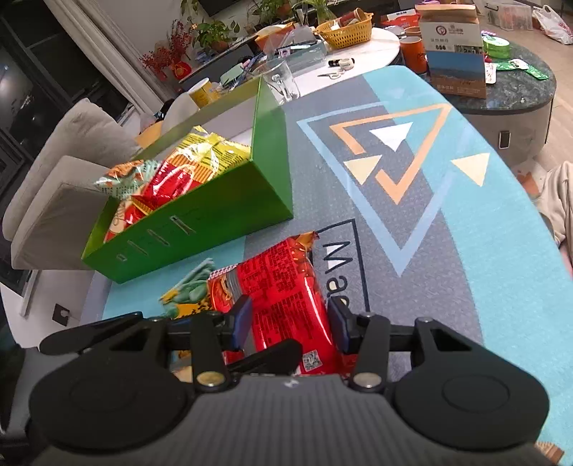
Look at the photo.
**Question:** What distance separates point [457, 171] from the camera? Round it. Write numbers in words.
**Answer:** Seventeen centimetres

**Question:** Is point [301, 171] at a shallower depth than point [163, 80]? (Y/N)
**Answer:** Y

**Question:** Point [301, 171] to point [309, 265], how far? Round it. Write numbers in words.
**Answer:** Thirteen centimetres

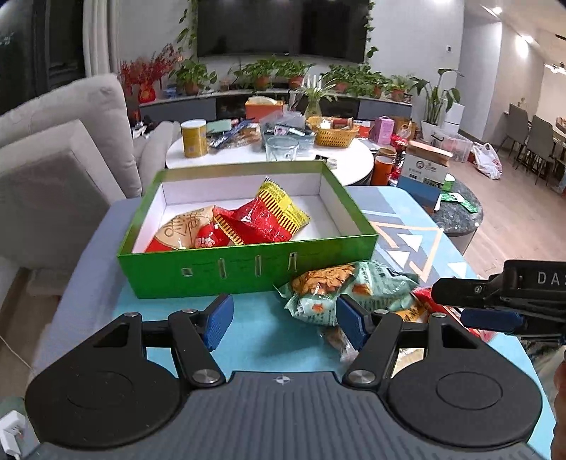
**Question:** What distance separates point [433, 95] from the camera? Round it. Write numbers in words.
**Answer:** Two hundred twenty-four centimetres

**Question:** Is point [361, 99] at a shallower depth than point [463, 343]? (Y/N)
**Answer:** N

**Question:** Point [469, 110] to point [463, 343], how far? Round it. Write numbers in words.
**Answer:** Four hundred twenty-eight centimetres

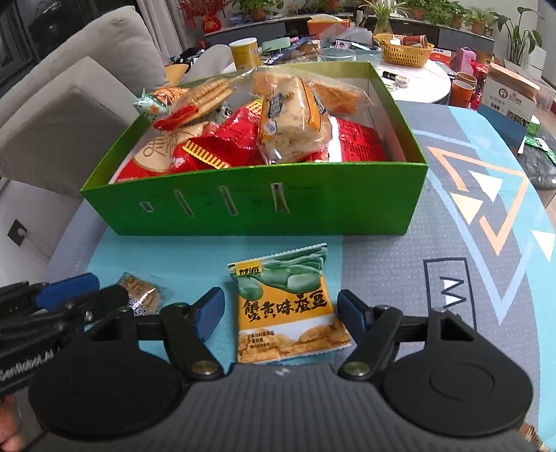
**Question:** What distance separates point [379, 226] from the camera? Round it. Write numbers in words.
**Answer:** Seventeen centimetres

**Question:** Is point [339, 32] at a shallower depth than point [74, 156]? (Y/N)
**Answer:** N

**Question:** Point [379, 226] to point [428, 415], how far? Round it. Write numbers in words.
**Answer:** Fifteen centimetres

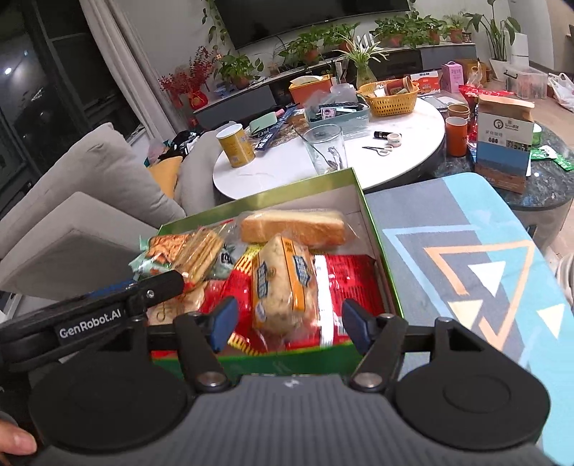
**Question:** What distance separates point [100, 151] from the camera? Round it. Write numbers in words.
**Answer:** Thirty-seven centimetres

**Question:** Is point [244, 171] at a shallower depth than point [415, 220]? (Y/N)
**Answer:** N

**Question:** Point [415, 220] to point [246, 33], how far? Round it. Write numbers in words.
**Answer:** Two hundred twenty centimetres

